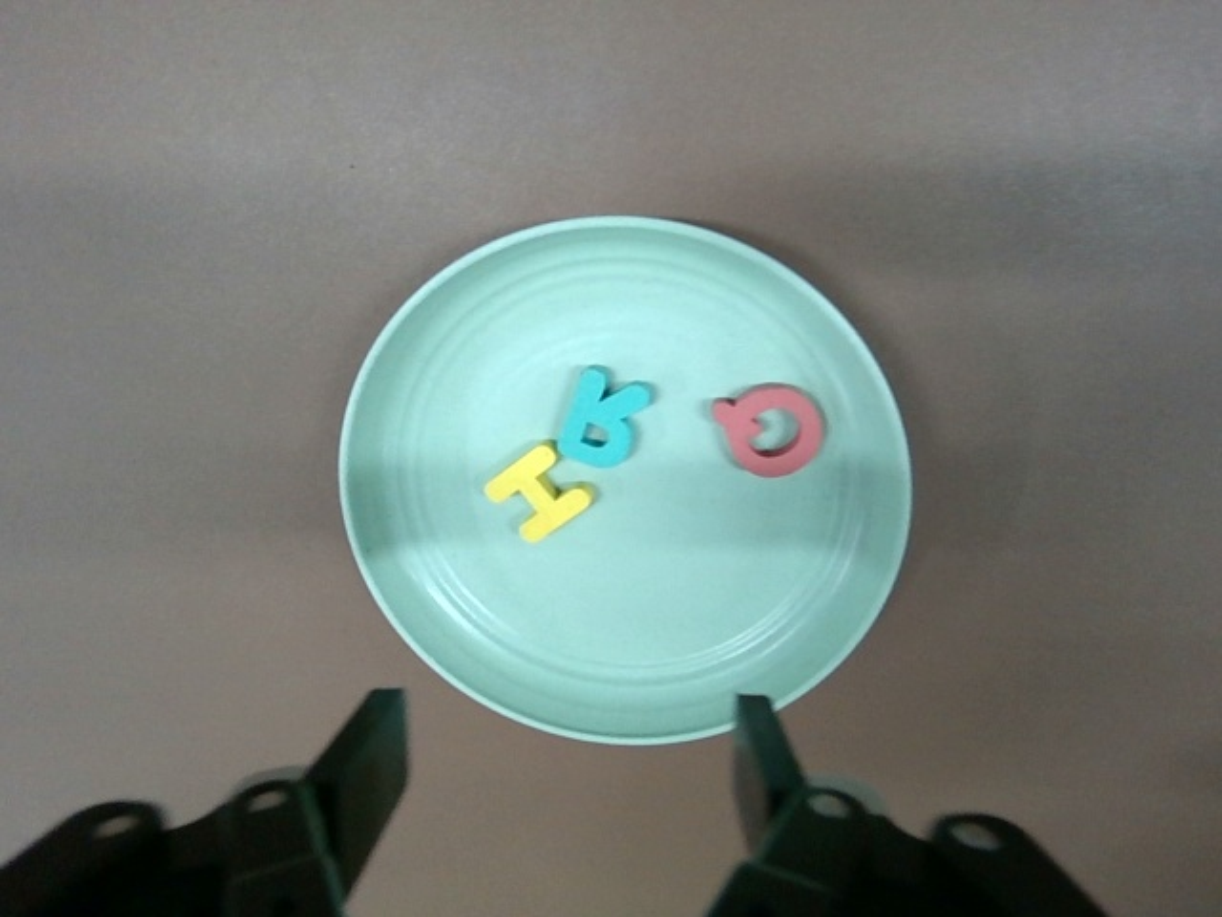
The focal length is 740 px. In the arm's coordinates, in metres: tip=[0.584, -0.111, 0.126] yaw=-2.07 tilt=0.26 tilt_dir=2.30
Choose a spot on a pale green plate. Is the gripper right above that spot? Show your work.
Pale green plate: at (711, 581)
Going straight down, the gripper lands at: (618, 520)
Gap right in the image ≈ 0.035 m
Gap up in the image ≈ -0.025 m
Image right, in the arm's axes = (cos(yaw), sin(yaw)) = (cos(-2.07), sin(-2.07)) = (-0.479, -0.878)
Image up, in the arm's axes = (-sin(yaw), cos(yaw)) = (0.878, -0.479)
Move = gap right × image right + gap up × image up = 0.035 × (-0.479, -0.878) + (-0.025) × (0.878, -0.479) = (-0.039, -0.019) m
Target = tip + move = (0.584, -0.111) + (-0.039, -0.019) = (0.545, -0.130) m
Length of the move = √((-0.039)² + (-0.019)²) = 0.043 m
Lined up (within 0.02 m)? 0.043 ≥ 0.02, so no
